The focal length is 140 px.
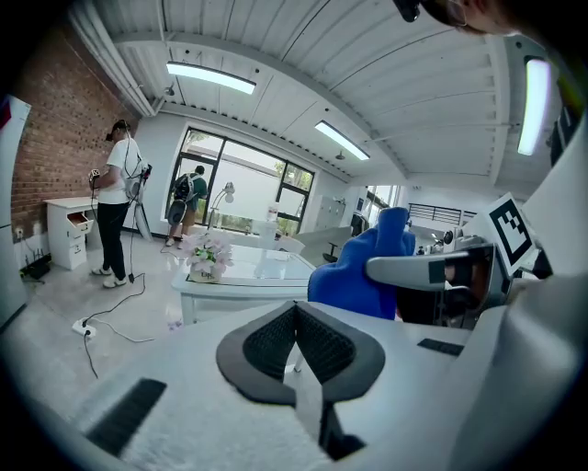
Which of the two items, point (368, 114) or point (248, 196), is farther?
point (248, 196)

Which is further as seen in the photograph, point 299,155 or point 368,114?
point 299,155

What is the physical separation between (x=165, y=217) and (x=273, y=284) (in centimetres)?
334.0

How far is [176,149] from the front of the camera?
215.5cm

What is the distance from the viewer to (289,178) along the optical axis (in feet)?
12.164

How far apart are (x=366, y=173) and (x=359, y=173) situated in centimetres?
20.0

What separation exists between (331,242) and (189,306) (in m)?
3.465

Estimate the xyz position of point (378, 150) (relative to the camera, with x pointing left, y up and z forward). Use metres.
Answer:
(-1.701, 1.685, 2.311)

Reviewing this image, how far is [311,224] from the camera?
3665 mm

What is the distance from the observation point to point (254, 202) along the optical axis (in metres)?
3.464

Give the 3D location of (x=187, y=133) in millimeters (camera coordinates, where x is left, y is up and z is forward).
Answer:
(2432, 2291, 2306)

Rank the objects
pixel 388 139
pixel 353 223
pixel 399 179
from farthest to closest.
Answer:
pixel 353 223
pixel 399 179
pixel 388 139

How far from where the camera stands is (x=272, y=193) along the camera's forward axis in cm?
361.4

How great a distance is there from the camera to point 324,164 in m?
3.639

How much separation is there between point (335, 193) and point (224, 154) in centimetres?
329.6

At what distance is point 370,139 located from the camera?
187.0 cm

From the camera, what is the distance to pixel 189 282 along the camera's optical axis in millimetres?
419

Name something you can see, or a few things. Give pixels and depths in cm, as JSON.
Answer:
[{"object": "flower pot", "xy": [207, 259], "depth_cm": 39.8}]
